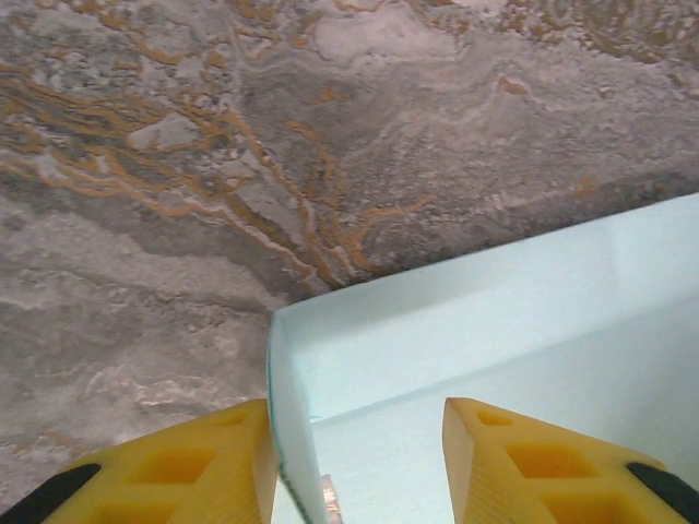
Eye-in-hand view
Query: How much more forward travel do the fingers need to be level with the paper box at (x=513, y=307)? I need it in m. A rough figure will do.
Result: Around 0.05 m
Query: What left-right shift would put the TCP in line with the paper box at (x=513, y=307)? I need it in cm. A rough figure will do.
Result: Right: 5 cm
